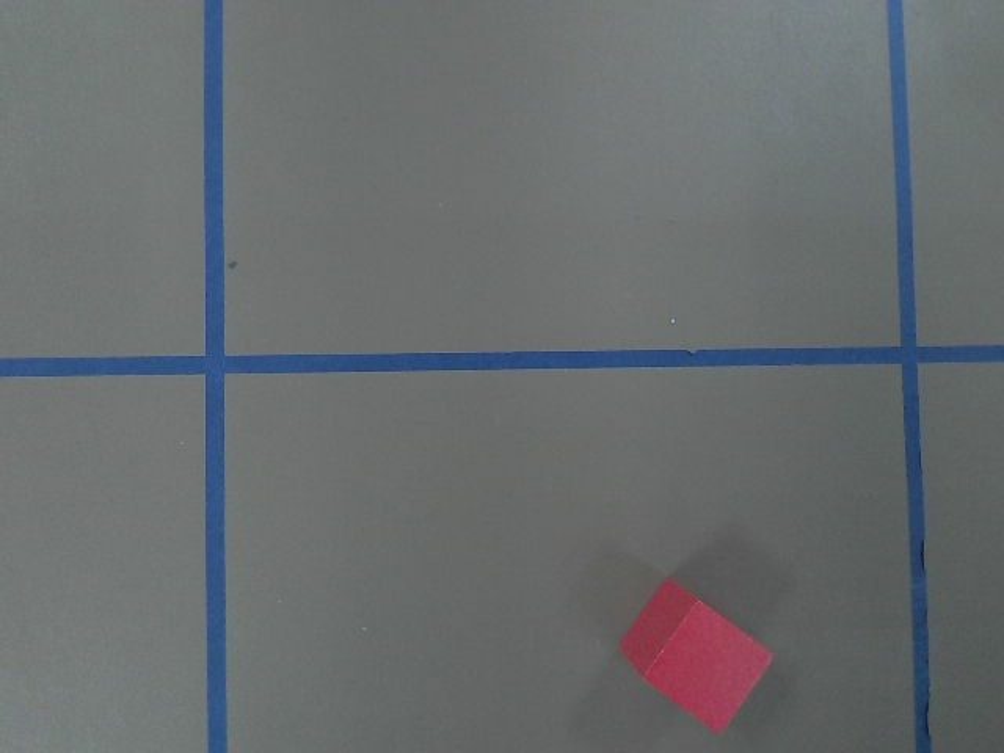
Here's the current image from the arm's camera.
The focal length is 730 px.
Depth to the block at (698, 659), please. Give it in metres. 0.370 metres
For my lab report, what is the width of the block at (698, 659)? Give it in metres. 0.048 metres
Whats the length of the block at (698, 659)
Give it in metres. 0.069 metres
